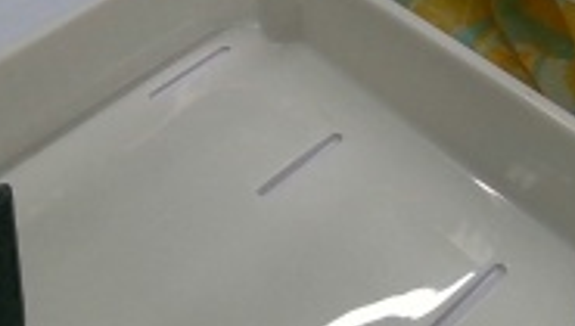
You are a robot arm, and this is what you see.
closer to camera (the spot at pixel (237, 20) vs the spot at pixel (396, 26)) ... The spot at pixel (396, 26).
depth to the spot at pixel (48, 215) ... 202 mm.
closest to lens, the spot at pixel (212, 29) or the spot at pixel (318, 287) ... The spot at pixel (318, 287).
the spot at pixel (306, 218) depth estimate ... 202 mm.
measured distance the spot at pixel (48, 215) to the spot at pixel (212, 29) ... 90 mm.
camera-to-spot at pixel (45, 296) distance ... 187 mm.
3D distance between the spot at pixel (396, 26) and the spot at pixel (237, 20) ... 67 mm.
